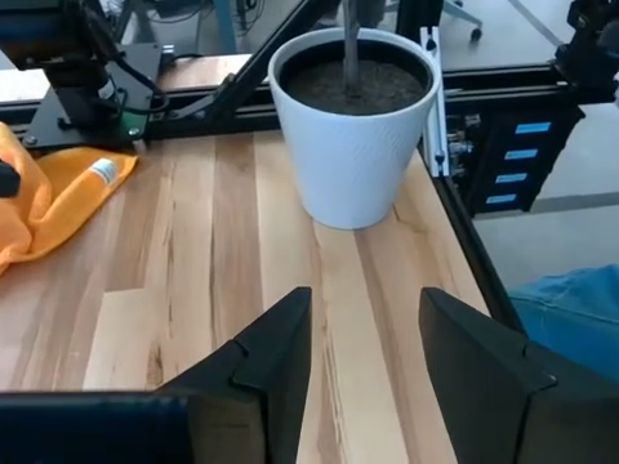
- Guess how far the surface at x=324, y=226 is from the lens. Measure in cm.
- 40.5cm.
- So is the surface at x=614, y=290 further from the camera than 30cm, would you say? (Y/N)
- Y.
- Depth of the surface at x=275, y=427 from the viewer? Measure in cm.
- 6.4cm.
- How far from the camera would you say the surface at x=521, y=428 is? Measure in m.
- 0.059m.
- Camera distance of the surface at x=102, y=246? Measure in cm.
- 39.8cm.
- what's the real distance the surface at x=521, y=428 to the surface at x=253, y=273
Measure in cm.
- 32.3cm.
